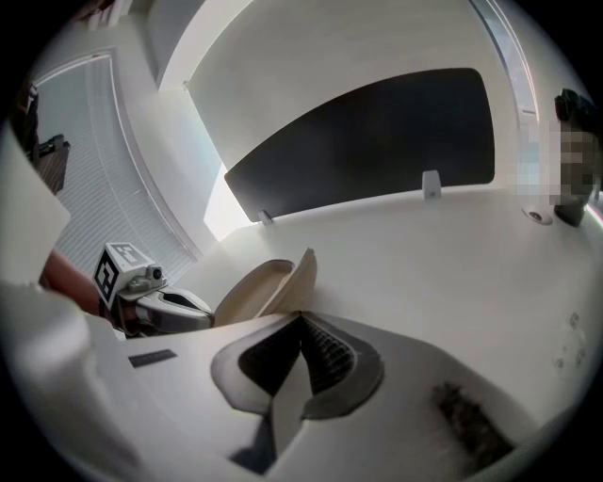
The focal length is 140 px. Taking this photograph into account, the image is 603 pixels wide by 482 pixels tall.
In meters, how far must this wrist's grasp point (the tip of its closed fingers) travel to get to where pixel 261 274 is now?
0.14

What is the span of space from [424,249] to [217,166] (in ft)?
3.19

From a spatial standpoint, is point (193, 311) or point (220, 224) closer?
point (193, 311)

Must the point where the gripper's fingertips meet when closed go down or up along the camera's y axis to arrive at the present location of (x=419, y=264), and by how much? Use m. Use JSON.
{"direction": "up", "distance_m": 0.023}

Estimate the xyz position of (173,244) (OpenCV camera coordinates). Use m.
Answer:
(-0.633, 0.018, 0.559)

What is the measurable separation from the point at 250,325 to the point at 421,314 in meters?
0.15

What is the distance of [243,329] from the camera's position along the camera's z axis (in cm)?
7.3

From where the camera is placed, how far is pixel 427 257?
5.90 inches

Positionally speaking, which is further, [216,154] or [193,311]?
[216,154]

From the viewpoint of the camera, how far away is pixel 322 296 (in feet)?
0.60

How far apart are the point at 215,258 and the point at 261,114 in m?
0.62

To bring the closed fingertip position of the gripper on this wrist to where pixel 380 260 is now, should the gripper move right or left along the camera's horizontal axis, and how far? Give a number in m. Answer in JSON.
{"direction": "right", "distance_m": 0.117}

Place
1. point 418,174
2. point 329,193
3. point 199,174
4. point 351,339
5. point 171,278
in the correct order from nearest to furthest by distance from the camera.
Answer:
point 351,339, point 418,174, point 329,193, point 171,278, point 199,174

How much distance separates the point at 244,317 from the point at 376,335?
17.5 centimetres

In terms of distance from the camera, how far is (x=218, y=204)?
726 millimetres

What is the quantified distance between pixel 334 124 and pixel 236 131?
550 mm

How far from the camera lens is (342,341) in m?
0.06

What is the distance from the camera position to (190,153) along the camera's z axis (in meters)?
0.58

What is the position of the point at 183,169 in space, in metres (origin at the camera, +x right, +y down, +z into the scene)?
(-0.622, -0.369, 0.568)

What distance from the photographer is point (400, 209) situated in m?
0.26

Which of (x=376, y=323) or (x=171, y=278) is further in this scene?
(x=171, y=278)

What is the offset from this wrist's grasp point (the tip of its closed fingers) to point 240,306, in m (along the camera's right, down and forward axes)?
(-0.087, 0.047, 0.088)

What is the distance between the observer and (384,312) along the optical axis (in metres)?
0.13

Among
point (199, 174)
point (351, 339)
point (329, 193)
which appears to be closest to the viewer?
point (351, 339)

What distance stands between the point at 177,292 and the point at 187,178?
70.5 centimetres

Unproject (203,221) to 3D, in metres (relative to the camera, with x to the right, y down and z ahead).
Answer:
(-0.527, -0.100, 0.662)

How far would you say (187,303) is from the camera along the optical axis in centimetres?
17.3
